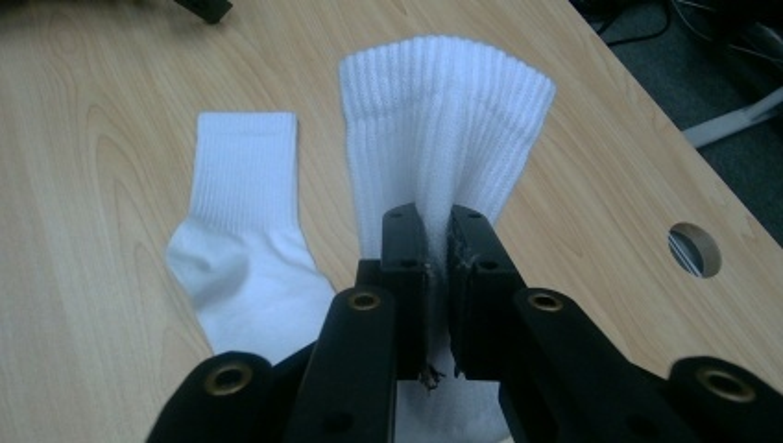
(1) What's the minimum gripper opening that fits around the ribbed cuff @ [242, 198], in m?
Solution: Somewhere near 0.07 m.
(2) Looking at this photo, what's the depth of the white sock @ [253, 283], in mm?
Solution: It's roughly 255 mm from the lens.
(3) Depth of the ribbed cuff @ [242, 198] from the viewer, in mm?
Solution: Maybe 278 mm.
